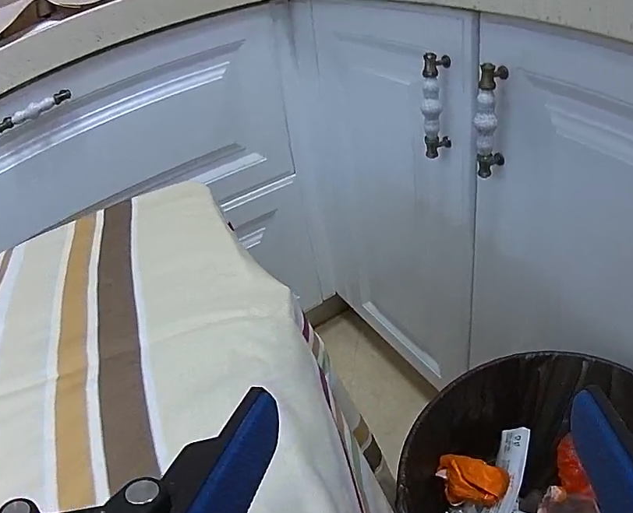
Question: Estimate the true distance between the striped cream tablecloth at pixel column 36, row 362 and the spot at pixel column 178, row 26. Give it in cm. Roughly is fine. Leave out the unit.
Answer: 53

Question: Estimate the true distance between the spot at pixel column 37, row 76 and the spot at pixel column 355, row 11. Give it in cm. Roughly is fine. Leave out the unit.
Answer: 44

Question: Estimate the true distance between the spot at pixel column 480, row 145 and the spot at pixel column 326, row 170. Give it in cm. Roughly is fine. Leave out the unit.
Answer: 42

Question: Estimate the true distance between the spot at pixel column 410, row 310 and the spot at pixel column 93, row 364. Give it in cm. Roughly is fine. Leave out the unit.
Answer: 60

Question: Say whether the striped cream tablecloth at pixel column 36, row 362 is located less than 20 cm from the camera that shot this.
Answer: no

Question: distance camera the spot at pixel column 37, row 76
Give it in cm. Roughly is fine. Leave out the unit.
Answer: 56

